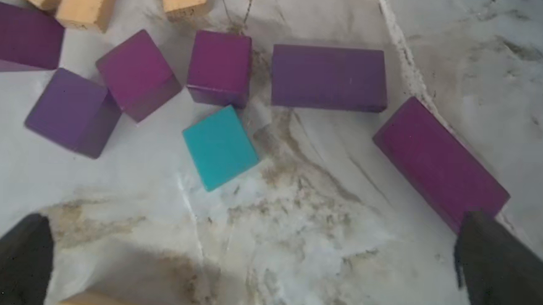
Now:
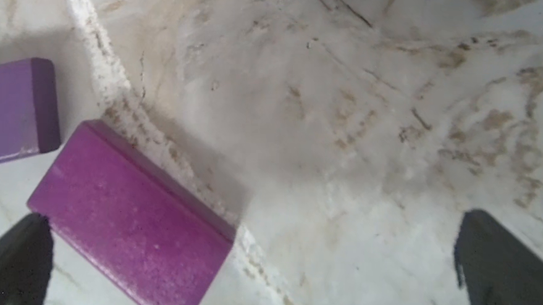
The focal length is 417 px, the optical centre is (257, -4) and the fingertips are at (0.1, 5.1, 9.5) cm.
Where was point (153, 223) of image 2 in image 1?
[461, 170]
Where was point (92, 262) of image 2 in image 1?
[414, 185]
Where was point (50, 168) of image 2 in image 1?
[389, 119]
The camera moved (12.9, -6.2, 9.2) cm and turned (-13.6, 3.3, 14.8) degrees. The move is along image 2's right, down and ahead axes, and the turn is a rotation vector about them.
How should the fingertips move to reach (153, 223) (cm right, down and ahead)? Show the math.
Match in image 1: (461, 170)
Lens distortion: small
Without the rotation = (461, 170) rotated by (13.6, -3.3, -14.8) degrees = (445, 11)
Parallax in x = 445 - 153 = 292 px
Pixels from centre = 445 - 257 = 188 px
Depth = (focal length · move right - pixels from centre · move ahead) / parallax = (417 · 12.9 - 188 · 9.2) / 292 = (5379.3 - 1729.6) / 292 = 3649.7 / 292 = 12.5 cm
Right of the camera ≈ -3.1 cm
Down from the camera ≈ 6.3 cm
Offset = (right, down, depth) - fingertips = (-3.1, 6.3, 12.5) - (0.1, 5.1, 9.5) = (-3.2, 1.2, 3.0) cm
Between the fingers? no
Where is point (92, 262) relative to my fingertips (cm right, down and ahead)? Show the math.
Match in image 1: (414, 185)
Lens distortion: small
Without the rotation = (414, 185) rotated by (13.6, -3.3, -14.8) degrees = (406, 35)
Parallax in x = 406 - 92 = 314 px
Pixels from centre = 406 - 257 = 149 px
Depth = (focal length · move right - pixels from centre · move ahead) / parallax = (417 · 12.9 - 149 · 9.2) / 314 = (5379.3 - 1370.8) / 314 = 4008.5 / 314 = 12.8 cm
Right of the camera ≈ -5.1 cm
Down from the camera ≈ 7.6 cm
Offset = (right, down, depth) - fingertips = (-5.1, 7.6, 12.8) - (0.1, 5.1, 9.5) = (-5.2, 2.5, 3.3) cm
Between the fingers? no
